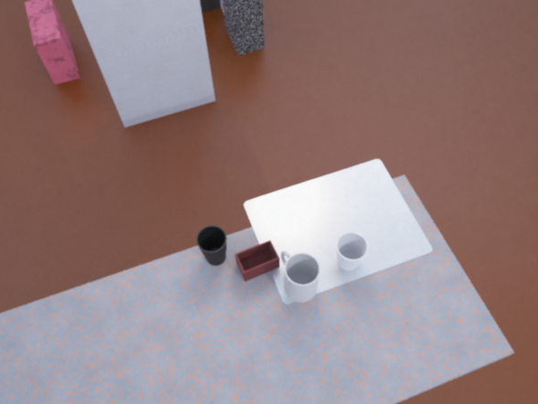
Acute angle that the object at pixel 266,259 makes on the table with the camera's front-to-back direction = 68°
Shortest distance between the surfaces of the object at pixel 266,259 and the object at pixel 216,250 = 2.4 centimeters
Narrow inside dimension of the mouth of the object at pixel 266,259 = 4.7 centimeters
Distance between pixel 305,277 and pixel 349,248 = 13.3 centimeters
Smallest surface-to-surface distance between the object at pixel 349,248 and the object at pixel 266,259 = 13.5 centimeters
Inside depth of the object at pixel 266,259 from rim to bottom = 4.9 centimeters
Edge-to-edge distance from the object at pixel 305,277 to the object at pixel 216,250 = 13.0 centimeters
